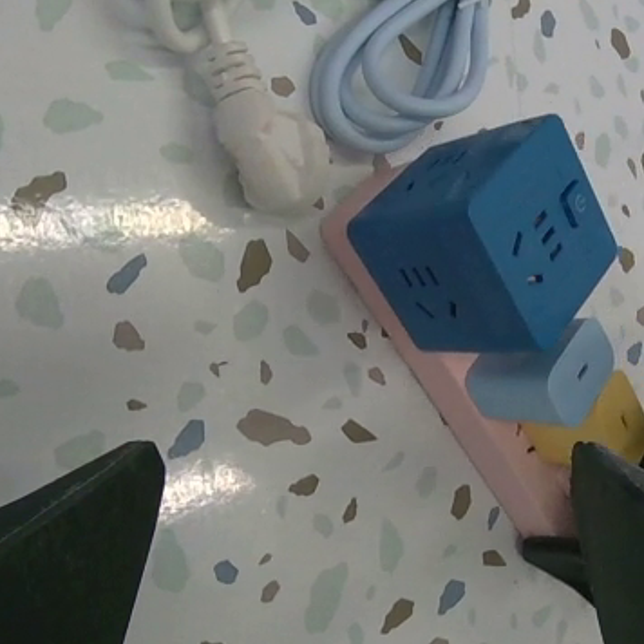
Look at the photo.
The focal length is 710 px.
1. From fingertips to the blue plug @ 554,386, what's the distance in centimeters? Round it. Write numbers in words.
twelve centimetres
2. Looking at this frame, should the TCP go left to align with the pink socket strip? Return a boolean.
false
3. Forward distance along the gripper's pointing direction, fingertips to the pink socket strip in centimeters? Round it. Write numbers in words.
eight centimetres
